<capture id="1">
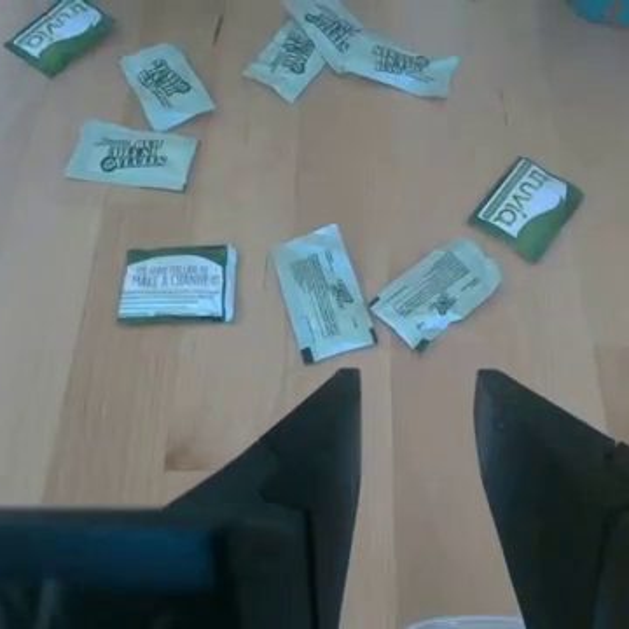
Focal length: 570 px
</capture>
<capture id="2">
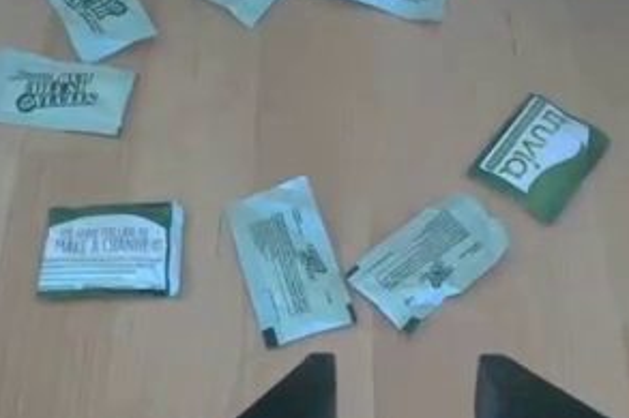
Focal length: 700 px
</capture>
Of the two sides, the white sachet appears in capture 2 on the left.
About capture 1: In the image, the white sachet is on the left.
